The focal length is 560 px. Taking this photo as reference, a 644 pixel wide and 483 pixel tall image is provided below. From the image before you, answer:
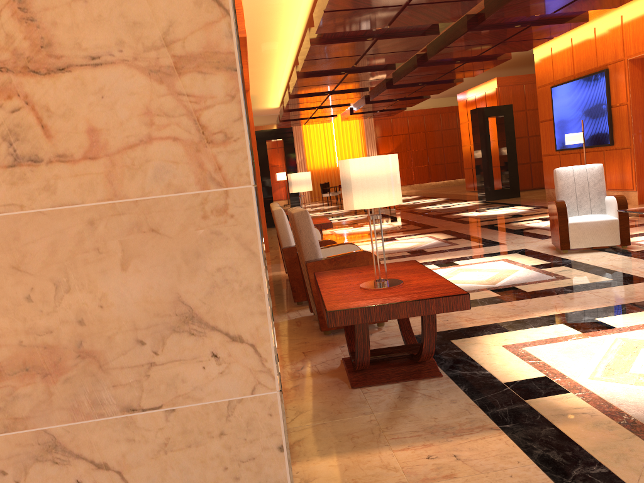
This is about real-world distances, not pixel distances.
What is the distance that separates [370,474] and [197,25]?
69.8 inches

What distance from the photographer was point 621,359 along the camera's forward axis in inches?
122

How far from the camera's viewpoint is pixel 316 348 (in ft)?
12.8

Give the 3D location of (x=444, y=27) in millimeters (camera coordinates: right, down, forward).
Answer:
(2749, -4297, 12524)

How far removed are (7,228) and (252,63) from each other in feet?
43.4

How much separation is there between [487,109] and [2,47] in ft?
47.6

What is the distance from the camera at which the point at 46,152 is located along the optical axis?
1491 millimetres

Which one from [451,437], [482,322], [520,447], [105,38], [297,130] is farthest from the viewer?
[297,130]

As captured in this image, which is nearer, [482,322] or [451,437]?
[451,437]

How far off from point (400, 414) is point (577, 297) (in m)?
2.44

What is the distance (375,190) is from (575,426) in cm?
145

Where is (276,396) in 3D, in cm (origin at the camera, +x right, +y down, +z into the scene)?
(-13, 51, 161)

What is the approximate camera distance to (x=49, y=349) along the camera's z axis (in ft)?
5.00

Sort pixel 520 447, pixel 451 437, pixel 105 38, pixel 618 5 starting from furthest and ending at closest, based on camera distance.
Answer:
pixel 618 5 → pixel 451 437 → pixel 520 447 → pixel 105 38

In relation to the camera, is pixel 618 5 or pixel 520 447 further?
pixel 618 5

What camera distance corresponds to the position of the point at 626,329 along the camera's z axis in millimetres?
3577

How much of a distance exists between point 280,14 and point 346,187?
7942mm

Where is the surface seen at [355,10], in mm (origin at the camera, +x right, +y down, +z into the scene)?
(439, -2727, 7278)

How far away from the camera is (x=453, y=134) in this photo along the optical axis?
26.6 meters

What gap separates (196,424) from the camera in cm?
159

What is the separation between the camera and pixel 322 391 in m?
3.12

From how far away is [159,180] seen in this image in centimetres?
153

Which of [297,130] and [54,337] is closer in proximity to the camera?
[54,337]
